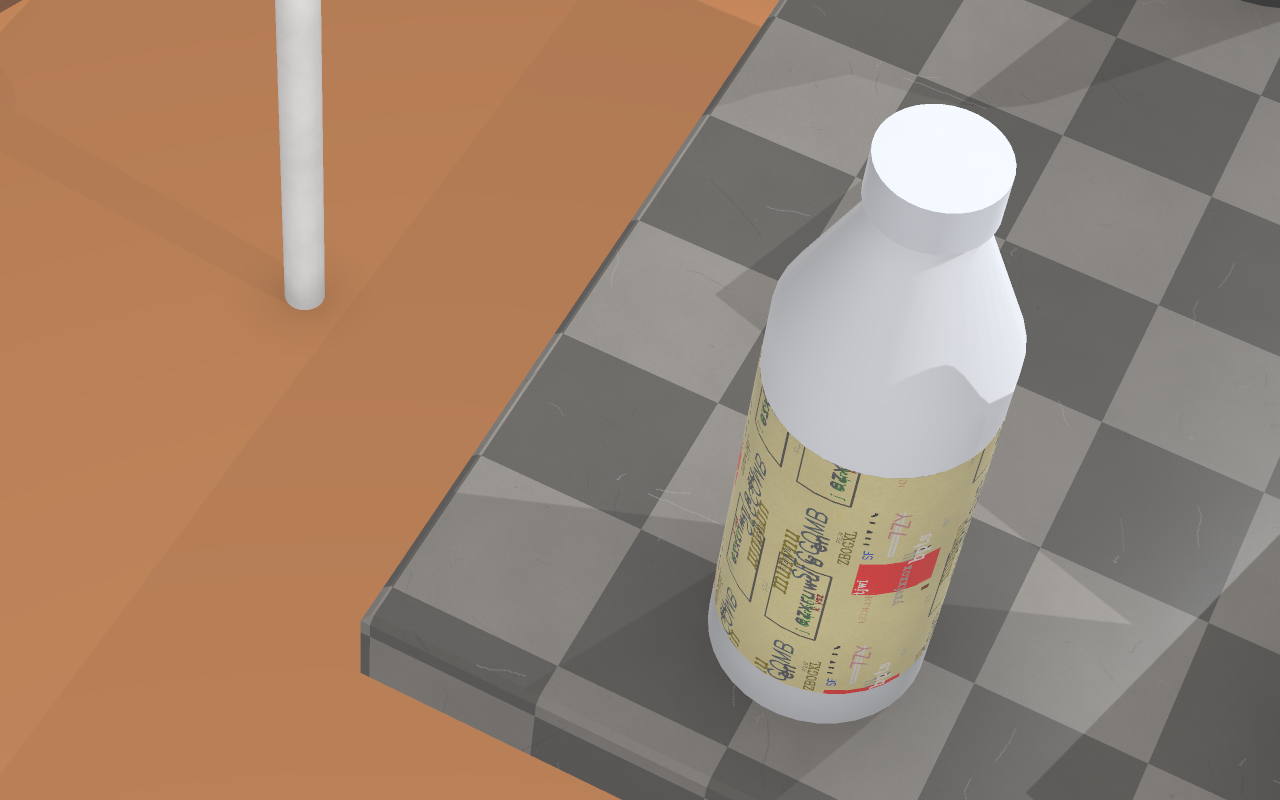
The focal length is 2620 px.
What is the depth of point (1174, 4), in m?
0.832
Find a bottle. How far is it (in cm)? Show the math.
Location: (871, 426)
Edges: (756, 374), (993, 451)
Span in the image = √((993 - 756)² + (451 - 374)²) = 249 px
Physical span ≈ 5.6 cm
Distance = focal length × physical span / span in the image = 2620 × 5.6 / 249 = 58.9 cm
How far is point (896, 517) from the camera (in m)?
0.590
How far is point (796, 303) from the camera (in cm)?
56.8
